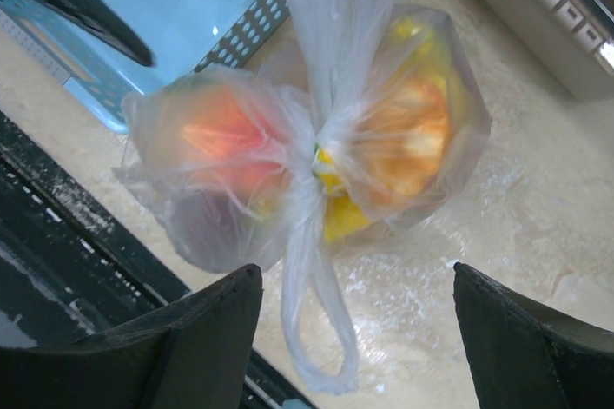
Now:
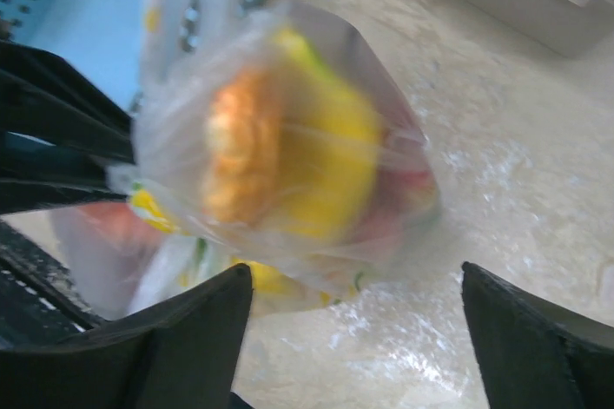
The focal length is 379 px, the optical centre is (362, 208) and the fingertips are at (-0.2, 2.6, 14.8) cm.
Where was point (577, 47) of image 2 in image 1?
[588, 96]
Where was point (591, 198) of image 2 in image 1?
[566, 219]
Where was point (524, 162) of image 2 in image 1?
[522, 179]
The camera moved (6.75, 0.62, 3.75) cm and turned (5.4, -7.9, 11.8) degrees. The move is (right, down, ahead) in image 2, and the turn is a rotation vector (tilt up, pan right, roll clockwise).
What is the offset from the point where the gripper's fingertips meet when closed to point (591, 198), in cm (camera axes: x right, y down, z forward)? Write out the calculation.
Same point in image 1: (566, 219)
Lens distortion: small
Without the rotation = (566, 219) rotated by (-5.4, 7.9, -11.8) degrees = (641, 206)
Shift in x = 641 − 591 = 50 px
Pixels from centre = 641 − 362 = 279 px
Depth = (focal length × move right − pixels from centre × move ahead) ÷ shift = (379 × 6.75 − 279 × 3.75) ÷ 50 = (2558.25 − 1046.25) ÷ 50 = 1512 ÷ 50 = 30.2 cm
Right of the camera ≈ 18.5 cm
Down from the camera ≈ -0.8 cm
Offset = (right, down, depth) − fingertips = (18.5, -0.8, 30.2) − (-0.2, 2.6, 14.8) = (18.7, -3.4, 15.4) cm
Would the fingertips close on that exact spot? no
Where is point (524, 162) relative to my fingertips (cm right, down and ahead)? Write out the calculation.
Same point in image 1: (522, 179)
Lens distortion: small
Without the rotation = (522, 179) rotated by (-5.4, 7.9, -11.8) degrees = (580, 174)
Shift in x = 580 − 524 = 56 px
Pixels from centre = 580 − 362 = 218 px
Depth = (focal length × move right − pixels from centre × move ahead) ÷ shift = (379 × 6.75 − 218 × 3.75) ÷ 56 = (2558.25 − 817.5) ÷ 56 = 1740.75 ÷ 56 = 31.1 cm
Right of the camera = (x − centre x) × depth ÷ focal length = (524 − 362) × 31.1 ÷ 379 = 13.3 cm
Down from the camera = (y − centre y) × depth ÷ focal length = (162 − 208) × 31.1 ÷ 379 = -3.8 cm
Offset = (right, down, depth) − fingertips = (13.3, -3.8, 31.1) − (-0.2, 2.6, 14.8) = (13.5, -6.4, 16.3) cm
Would the fingertips close on that exact spot? no
